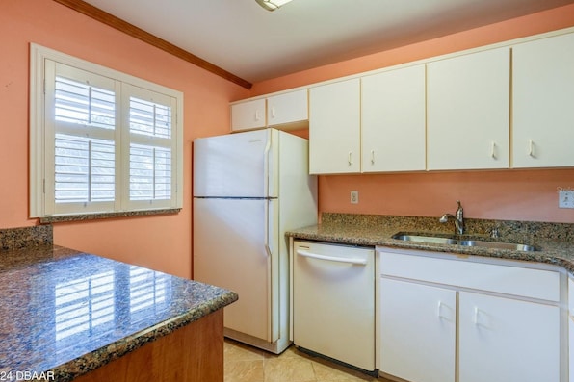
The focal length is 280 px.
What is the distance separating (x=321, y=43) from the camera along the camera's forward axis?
2.13 meters

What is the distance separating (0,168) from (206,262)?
1.34 m

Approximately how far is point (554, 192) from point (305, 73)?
203cm

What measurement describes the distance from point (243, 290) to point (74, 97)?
5.35 ft

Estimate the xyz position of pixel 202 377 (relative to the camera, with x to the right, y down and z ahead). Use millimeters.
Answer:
(-238, 528, 790)

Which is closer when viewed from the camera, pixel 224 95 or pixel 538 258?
pixel 538 258

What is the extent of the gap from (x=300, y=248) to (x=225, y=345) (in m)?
0.98

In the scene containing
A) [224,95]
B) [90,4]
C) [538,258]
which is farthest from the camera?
[224,95]

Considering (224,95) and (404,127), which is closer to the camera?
(404,127)

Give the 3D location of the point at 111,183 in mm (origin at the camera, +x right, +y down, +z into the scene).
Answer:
(-1126, -50, 1780)

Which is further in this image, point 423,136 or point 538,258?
point 423,136

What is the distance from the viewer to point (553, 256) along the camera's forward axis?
1.27 m

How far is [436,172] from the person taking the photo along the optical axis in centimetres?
204

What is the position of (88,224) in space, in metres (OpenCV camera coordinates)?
(-1.21, 0.21, 1.70)

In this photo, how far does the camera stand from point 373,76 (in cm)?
195

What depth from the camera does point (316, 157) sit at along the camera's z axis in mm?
2191

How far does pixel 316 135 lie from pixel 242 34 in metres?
0.91

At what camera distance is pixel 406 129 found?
1.86 m

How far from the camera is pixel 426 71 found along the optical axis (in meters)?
1.78

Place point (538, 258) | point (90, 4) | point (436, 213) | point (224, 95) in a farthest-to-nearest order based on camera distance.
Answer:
point (224, 95) > point (436, 213) > point (90, 4) > point (538, 258)

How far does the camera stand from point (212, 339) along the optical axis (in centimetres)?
81

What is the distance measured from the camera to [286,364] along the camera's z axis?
1.91m

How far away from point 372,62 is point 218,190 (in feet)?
5.32
